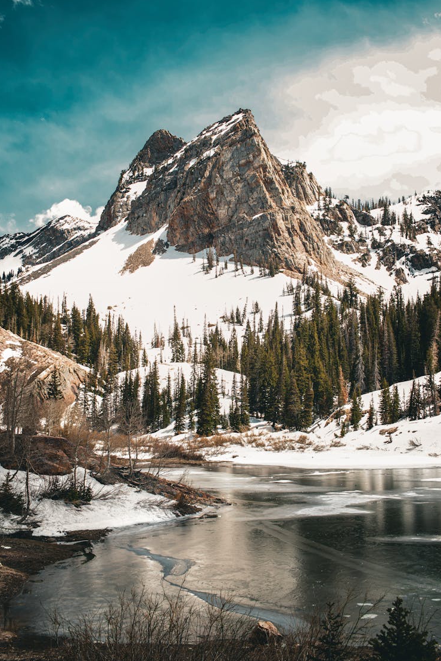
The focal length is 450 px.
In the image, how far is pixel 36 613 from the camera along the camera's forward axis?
35.3 feet

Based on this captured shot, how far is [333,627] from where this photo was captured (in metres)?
6.40

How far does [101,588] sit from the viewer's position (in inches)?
498

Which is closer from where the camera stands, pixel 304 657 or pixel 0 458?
pixel 304 657

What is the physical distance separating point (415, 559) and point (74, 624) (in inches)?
442

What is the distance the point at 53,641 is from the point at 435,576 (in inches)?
422

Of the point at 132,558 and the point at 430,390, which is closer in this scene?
the point at 132,558

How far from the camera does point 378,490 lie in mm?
31292

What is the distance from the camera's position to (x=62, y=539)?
64.6ft

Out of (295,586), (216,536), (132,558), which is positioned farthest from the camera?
(216,536)

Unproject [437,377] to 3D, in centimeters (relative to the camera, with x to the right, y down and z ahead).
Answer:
(3661, 810, 7646)

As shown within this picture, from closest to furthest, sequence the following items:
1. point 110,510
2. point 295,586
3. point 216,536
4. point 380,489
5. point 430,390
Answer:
1. point 295,586
2. point 216,536
3. point 110,510
4. point 380,489
5. point 430,390

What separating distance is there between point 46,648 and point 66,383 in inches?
2858

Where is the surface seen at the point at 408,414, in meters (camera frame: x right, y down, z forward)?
(27.60, 12.47, 66.57)

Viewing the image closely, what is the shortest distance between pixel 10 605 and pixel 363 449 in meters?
55.9

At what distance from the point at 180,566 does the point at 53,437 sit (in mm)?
17389

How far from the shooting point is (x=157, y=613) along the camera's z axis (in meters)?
10.4

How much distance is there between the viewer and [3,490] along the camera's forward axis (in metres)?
21.7

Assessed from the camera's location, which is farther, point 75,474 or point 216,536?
point 75,474

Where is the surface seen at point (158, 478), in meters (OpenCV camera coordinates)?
(-4.08, 9.73, 29.66)

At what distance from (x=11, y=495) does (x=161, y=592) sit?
497 inches

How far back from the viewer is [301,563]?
15.3m

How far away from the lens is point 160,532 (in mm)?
21533
